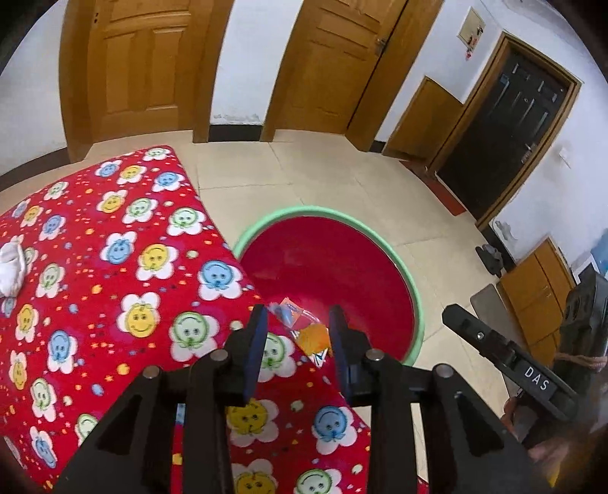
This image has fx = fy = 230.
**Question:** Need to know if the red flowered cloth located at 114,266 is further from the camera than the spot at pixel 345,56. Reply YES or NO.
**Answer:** NO.

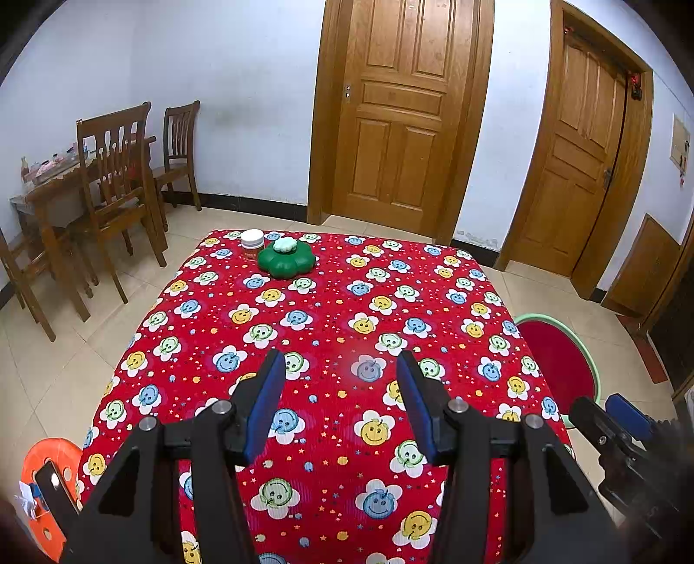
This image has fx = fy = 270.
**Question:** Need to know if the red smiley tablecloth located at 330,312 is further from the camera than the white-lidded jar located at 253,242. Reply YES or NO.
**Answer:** NO.

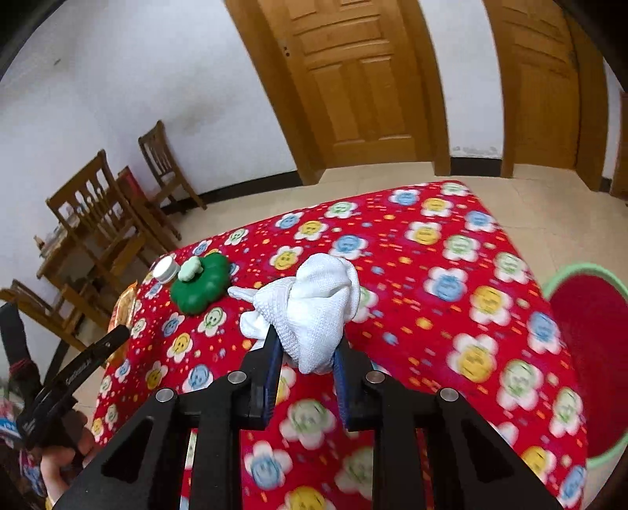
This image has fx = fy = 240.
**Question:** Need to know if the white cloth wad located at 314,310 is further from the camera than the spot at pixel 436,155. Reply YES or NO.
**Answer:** NO.

